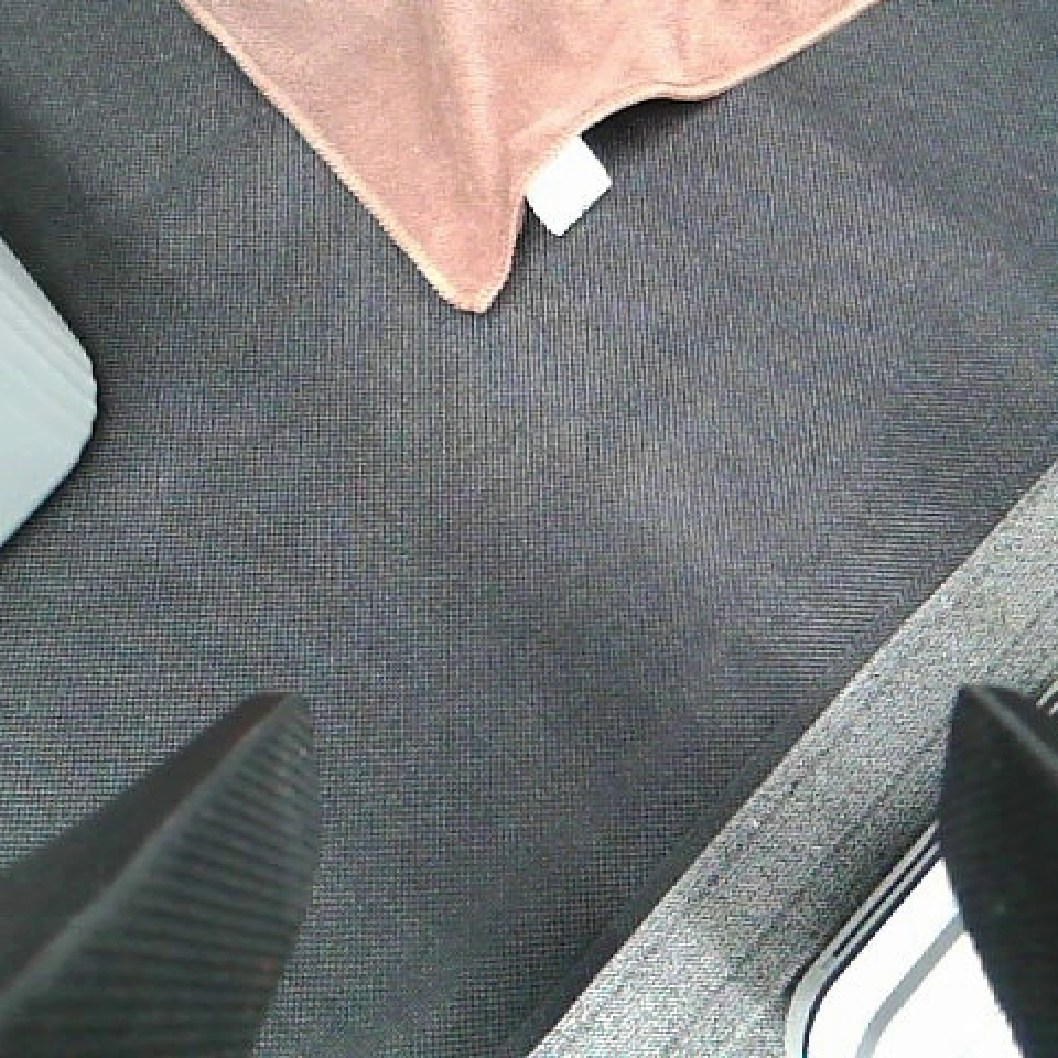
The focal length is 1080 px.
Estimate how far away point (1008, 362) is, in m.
0.361
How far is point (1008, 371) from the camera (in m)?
0.360
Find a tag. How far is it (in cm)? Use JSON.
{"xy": [567, 186], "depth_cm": 37.6}
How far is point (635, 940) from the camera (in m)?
0.305
